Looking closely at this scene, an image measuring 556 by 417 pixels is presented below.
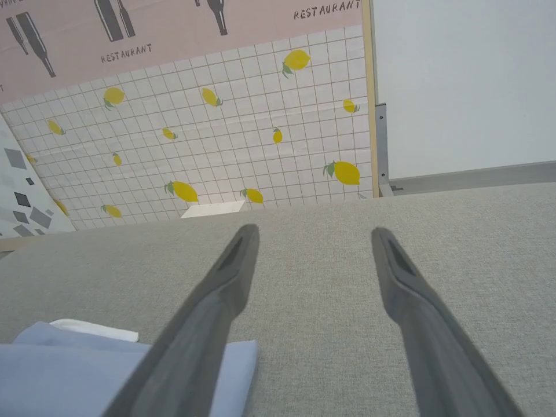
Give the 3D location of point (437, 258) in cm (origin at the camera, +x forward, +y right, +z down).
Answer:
(27.7, 16.3, 5.2)

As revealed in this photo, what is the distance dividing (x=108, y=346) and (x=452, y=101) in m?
1.02

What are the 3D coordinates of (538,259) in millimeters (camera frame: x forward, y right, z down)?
(248, 251, 50)

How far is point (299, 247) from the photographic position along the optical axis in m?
0.34

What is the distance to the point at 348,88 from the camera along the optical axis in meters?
0.74

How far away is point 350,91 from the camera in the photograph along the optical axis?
74.5 centimetres

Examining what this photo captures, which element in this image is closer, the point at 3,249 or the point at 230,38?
the point at 230,38

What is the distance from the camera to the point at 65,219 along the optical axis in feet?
3.91

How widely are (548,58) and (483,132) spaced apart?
26.0 centimetres

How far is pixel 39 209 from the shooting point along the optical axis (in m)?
1.19

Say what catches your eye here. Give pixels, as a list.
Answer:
- garment (50, 370)

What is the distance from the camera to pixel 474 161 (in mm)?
921

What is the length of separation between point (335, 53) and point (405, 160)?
0.46m

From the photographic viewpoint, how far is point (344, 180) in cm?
87.6

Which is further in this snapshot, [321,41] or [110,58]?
[110,58]

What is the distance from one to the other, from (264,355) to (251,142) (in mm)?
724

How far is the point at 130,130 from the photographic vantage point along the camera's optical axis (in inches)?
36.93

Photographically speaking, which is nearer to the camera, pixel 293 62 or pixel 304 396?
pixel 304 396
